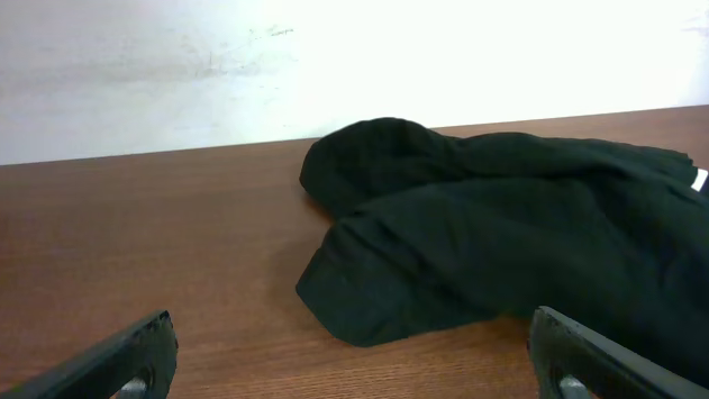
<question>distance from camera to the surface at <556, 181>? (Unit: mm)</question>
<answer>The estimated depth of the surface at <556, 181> from the camera is 331 millimeters.</answer>
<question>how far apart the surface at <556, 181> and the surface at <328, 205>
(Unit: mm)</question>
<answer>The straight-line distance between the surface at <556, 181> and the surface at <328, 205> is 237 millimeters.</answer>
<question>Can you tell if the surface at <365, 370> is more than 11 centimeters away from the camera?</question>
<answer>yes</answer>
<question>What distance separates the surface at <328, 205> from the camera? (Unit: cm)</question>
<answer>The surface at <328, 205> lies at roughly 42.9 centimeters from the camera.</answer>
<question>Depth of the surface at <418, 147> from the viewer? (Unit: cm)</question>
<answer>Relative to the camera, the surface at <418, 147> sits at a depth of 42.4 centimeters.</answer>
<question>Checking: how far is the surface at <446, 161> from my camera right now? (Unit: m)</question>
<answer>The surface at <446, 161> is at a depth of 0.400 meters.</answer>
